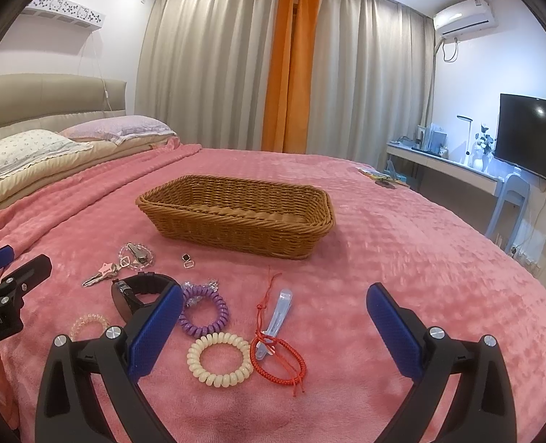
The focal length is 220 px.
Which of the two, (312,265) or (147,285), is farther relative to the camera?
(312,265)

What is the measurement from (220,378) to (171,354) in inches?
1.91

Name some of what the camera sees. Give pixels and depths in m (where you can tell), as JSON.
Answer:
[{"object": "red braided cord bracelet", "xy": [279, 362]}, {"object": "cream spiral coil hair tie", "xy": [220, 360]}, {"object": "purple spiral coil hair tie", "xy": [205, 315]}, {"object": "black watch strap", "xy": [140, 290], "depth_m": 0.196}, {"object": "clear plastic hair clip", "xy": [276, 315]}, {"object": "brown woven wicker basket", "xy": [241, 228], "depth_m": 0.266}]

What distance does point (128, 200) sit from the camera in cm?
44.3

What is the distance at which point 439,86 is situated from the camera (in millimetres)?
1553

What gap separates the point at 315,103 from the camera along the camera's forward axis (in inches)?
73.38

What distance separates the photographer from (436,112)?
1.694m

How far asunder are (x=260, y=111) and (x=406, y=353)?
6.814ft

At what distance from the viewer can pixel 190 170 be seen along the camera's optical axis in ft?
2.488

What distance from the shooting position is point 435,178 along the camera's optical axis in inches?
66.12

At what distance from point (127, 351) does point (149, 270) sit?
213 millimetres

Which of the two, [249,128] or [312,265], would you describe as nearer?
[312,265]

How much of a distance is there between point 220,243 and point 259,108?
73.43 inches

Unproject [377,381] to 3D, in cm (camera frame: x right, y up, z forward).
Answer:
(8.2, -12.7, 12.9)

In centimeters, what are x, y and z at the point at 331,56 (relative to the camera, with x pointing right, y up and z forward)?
(54.9, 157.4, 163.6)

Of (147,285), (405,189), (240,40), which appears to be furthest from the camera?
(240,40)

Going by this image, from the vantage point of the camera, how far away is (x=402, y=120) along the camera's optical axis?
1.869m

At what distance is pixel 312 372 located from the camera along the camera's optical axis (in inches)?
5.59
